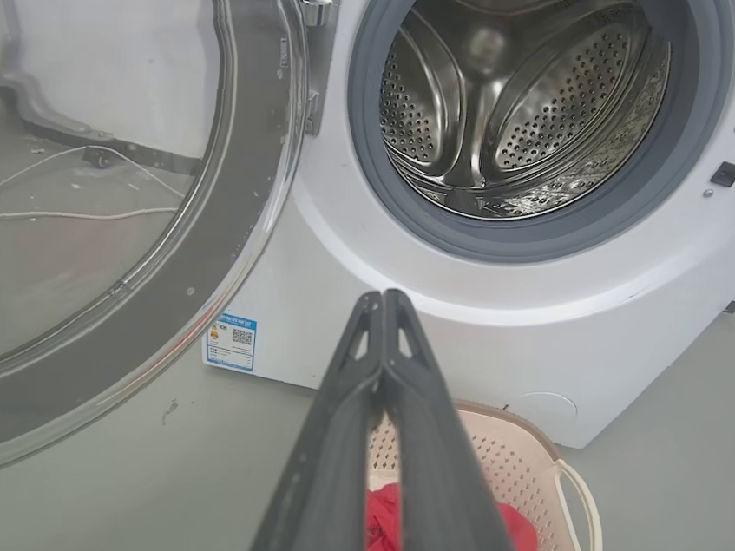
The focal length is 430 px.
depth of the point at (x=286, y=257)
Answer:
50.2 centimetres
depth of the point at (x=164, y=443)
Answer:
57.1 centimetres
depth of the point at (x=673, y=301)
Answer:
46.5 centimetres
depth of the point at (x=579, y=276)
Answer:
48.5 centimetres
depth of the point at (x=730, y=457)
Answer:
74.1 centimetres
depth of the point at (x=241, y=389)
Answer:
65.6 centimetres
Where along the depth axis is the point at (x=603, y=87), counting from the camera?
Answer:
70.1 centimetres
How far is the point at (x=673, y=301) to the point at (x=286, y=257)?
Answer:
45.0 centimetres
